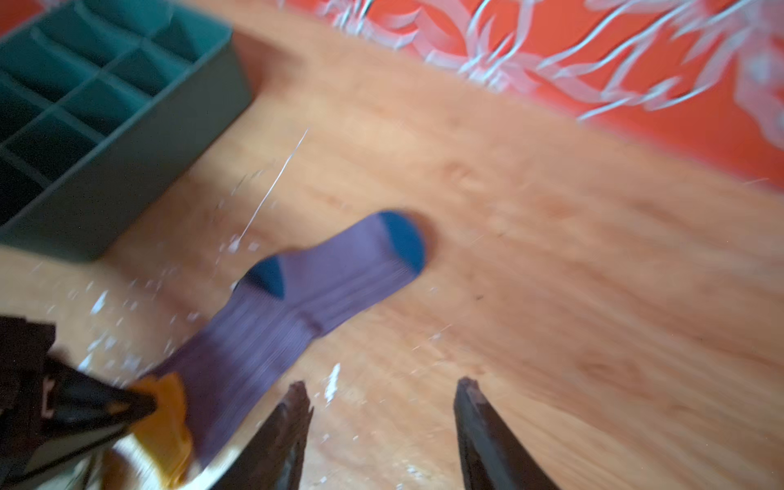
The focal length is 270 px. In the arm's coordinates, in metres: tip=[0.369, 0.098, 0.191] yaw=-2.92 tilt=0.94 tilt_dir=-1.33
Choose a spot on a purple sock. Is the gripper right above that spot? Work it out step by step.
Purple sock: pixel (305, 297)
Spot straight below the gripper: (385, 388)
Offset right in the picture ~ -0.081 m
Offset up in the picture ~ 0.078 m
Picture right, in the arm's axes = (cos(yaw), sin(yaw)) = (cos(-2.92), sin(-2.92)) = (-0.976, -0.220)
Picture up, in the arm's axes = (-sin(yaw), cos(yaw)) = (0.220, -0.976)
Move = offset right * picture right + offset up * picture up = -0.081 * (-0.976, -0.220) + 0.078 * (0.220, -0.976) = (0.096, -0.058) m
Goal = tip + move = (0.369, 0.098) + (0.096, -0.058) = (0.465, 0.040) m
Distance to move = sqrt(0.096**2 + (-0.058)**2) = 0.112 m
Lined up (within 0.02 m)? 0.112 >= 0.02, so no
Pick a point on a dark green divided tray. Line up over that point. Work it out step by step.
Dark green divided tray: pixel (127, 178)
Spot straight below the gripper: (385, 388)
Offset right in the picture ~ -0.267 m
Offset up in the picture ~ 0.185 m
Picture right, in the arm's axes = (cos(yaw), sin(yaw)) = (cos(-2.92), sin(-2.92)) = (-0.976, -0.220)
Picture up, in the arm's axes = (-sin(yaw), cos(yaw)) = (0.220, -0.976)
Move = offset right * picture right + offset up * picture up = -0.267 * (-0.976, -0.220) + 0.185 * (0.220, -0.976) = (0.301, -0.122) m
Goal = tip + move = (0.369, 0.098) + (0.301, -0.122) = (0.670, -0.024) m
Distance to move = sqrt(0.301**2 + (-0.122)**2) = 0.325 m
Lined up to begin with (within 0.02 m)? 0.325 >= 0.02, so no
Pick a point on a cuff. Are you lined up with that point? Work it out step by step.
Cuff: pixel (165, 407)
Spot straight below the gripper: (385, 388)
Offset right in the picture ~ -0.177 m
Offset up in the picture ~ -0.011 m
Picture right, in the arm's axes = (cos(yaw), sin(yaw)) = (cos(-2.92), sin(-2.92)) = (-0.976, -0.220)
Picture up, in the arm's axes = (-sin(yaw), cos(yaw)) = (0.220, -0.976)
Move = offset right * picture right + offset up * picture up = -0.177 * (-0.976, -0.220) + (-0.011) * (0.220, -0.976) = (0.170, 0.050) m
Goal = tip + move = (0.369, 0.098) + (0.170, 0.050) = (0.539, 0.148) m
Distance to move = sqrt(0.170**2 + 0.050**2) = 0.177 m
Lined up (within 0.02 m)? 0.177 >= 0.02, so no
